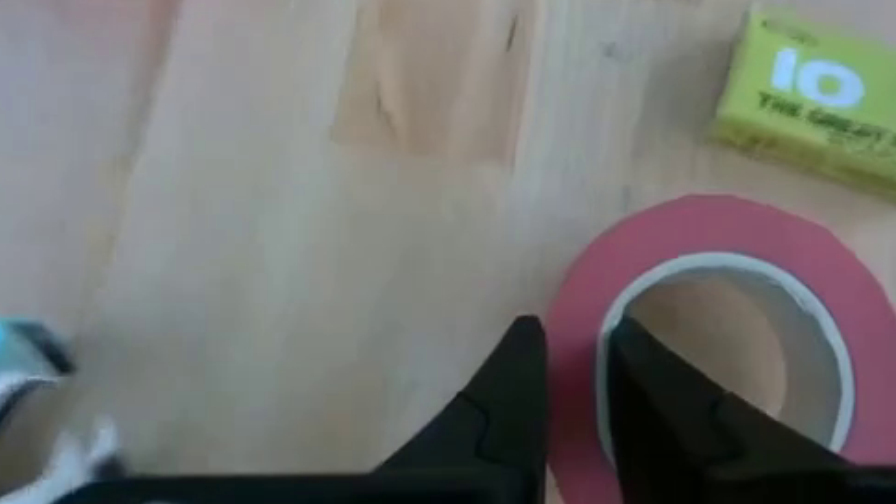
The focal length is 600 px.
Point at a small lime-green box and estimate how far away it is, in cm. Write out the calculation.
Pixel: (839, 106)
Edges: (832, 177), (873, 40)
Apparent size = √((873 − 832)² + (177 − 40)²) = 143 px
True size ≈ 3.1 cm
Distance = focal length × true size ÷ apparent size = 600 × 3.1 ÷ 143 = 13.0 cm
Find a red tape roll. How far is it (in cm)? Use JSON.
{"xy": [704, 233], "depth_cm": 10.3}
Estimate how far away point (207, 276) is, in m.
0.131
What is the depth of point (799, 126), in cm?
12.7
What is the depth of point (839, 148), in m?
0.126
